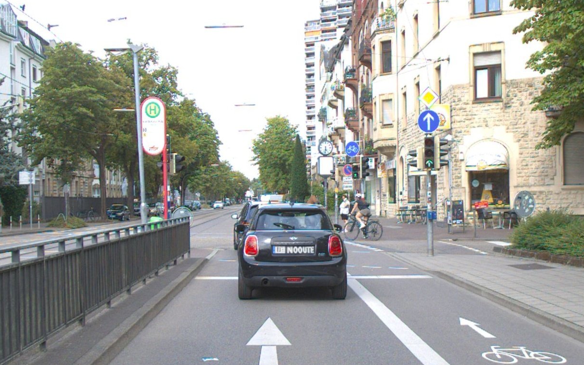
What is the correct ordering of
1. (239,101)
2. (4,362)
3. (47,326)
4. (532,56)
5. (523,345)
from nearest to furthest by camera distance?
(4,362) → (47,326) → (523,345) → (532,56) → (239,101)

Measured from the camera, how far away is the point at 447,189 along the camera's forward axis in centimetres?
3505

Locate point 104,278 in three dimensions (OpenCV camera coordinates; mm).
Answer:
(-2289, 1126, 9463)

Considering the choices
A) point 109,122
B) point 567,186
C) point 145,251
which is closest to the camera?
point 145,251

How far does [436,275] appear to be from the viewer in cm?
1536

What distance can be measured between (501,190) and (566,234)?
23.2m

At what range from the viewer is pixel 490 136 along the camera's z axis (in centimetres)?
3282

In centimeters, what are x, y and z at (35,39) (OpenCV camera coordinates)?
(-2642, -1404, 8010)

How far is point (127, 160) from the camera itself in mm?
77199

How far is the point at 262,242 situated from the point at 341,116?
6500 centimetres

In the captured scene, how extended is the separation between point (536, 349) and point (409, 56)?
37116mm

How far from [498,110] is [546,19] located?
59.9 ft

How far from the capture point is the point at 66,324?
7.63 m

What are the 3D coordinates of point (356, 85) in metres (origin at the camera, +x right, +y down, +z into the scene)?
(5.63, -8.04, 67.56)

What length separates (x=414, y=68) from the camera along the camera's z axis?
4218cm

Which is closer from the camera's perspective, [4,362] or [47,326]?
[4,362]

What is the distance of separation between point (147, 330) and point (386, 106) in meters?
40.5

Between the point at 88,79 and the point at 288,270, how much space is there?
157 feet

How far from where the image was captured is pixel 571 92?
1029 inches

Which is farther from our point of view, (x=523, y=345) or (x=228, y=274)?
(x=228, y=274)

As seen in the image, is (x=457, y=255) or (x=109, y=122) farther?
(x=109, y=122)

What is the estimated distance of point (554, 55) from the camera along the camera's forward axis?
1051 inches

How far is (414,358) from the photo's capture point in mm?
7355
